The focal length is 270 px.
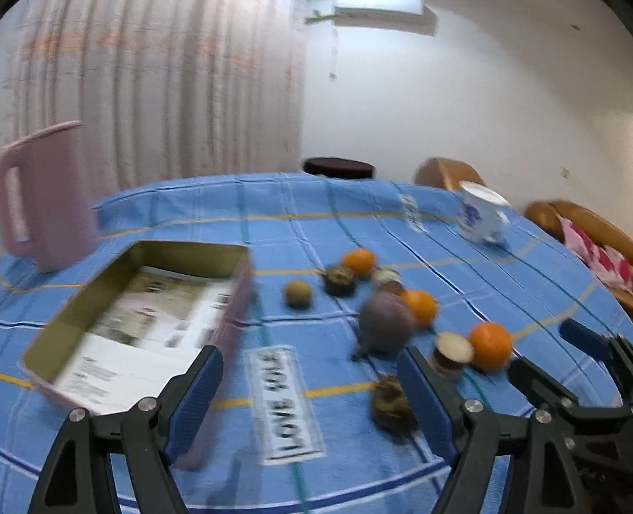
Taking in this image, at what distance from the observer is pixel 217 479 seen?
4.14 inches

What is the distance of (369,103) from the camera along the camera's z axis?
7.367ft

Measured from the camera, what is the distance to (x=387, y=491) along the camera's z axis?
105 mm

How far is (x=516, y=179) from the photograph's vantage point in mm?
2065

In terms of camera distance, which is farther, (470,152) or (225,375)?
(470,152)

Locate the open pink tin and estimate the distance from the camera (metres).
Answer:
(139, 313), 0.216 metres

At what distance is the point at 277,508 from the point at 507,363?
0.209 m

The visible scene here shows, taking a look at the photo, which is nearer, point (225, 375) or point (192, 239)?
point (225, 375)

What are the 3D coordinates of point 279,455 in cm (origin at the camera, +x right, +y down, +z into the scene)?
(-2.1, 11.6, 12.5)

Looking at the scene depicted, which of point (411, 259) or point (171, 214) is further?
point (171, 214)

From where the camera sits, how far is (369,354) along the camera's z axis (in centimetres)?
20.6

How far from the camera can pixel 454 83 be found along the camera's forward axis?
188.3 centimetres

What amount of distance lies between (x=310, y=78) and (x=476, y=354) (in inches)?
109.41

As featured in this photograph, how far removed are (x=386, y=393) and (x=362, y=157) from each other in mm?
2629

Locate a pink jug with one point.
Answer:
(45, 195)

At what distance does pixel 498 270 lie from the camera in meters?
0.361

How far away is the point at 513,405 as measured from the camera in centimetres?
15.2

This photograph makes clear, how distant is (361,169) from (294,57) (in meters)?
1.256

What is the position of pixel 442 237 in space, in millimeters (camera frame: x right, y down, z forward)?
(229, -38, 453)
